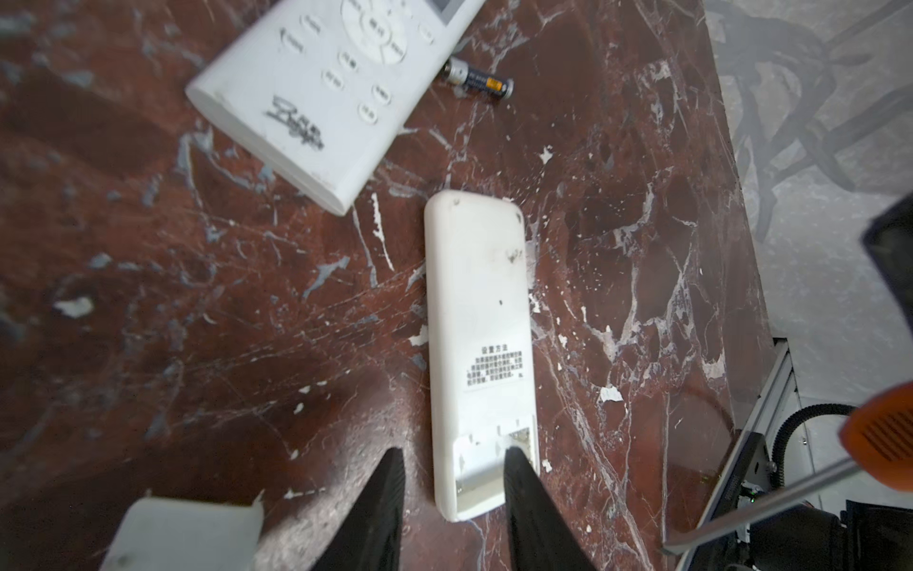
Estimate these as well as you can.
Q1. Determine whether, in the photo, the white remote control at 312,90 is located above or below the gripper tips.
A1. above

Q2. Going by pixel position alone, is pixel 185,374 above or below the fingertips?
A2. above

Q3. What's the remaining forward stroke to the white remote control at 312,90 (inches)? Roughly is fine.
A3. 3 inches

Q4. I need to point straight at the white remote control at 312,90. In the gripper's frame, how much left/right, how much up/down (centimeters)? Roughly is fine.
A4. left by 5 centimeters, up by 9 centimeters

